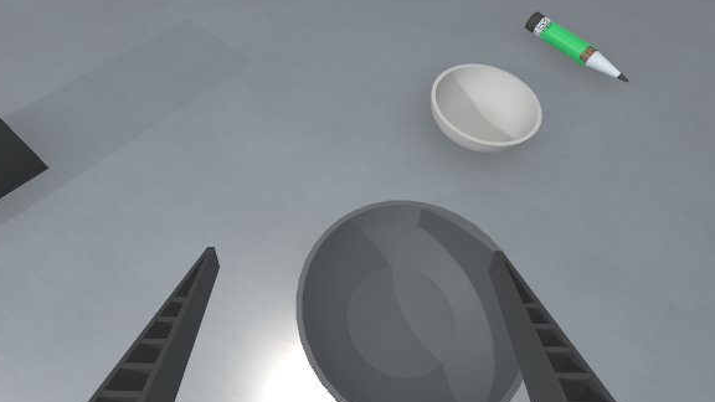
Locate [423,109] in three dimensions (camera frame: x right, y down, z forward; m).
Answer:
(0.053, -0.073, 0.317)

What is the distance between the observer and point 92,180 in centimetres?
25.5

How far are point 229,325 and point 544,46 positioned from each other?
36.1 centimetres

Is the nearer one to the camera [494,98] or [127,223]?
[127,223]

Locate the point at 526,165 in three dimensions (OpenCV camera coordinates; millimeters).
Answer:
(126, -26, 298)

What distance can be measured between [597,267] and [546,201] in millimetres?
52

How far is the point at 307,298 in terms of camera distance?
0.20 m

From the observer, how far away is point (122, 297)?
0.22 metres

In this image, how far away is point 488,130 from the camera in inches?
12.07

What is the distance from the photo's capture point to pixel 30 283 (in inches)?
8.57

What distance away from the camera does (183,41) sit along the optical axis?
330 mm

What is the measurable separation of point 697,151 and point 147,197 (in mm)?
413

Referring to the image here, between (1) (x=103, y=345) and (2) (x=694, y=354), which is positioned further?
(2) (x=694, y=354)

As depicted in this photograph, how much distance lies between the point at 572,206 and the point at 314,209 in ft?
0.59

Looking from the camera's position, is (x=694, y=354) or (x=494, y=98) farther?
(x=494, y=98)

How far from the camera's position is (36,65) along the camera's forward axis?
301mm

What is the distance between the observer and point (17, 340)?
0.20m
